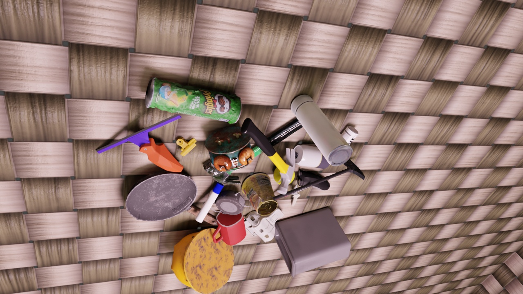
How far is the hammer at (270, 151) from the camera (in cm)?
100.4
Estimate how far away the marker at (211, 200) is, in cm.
114.7
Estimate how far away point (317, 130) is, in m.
0.932
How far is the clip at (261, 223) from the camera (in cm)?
131.1
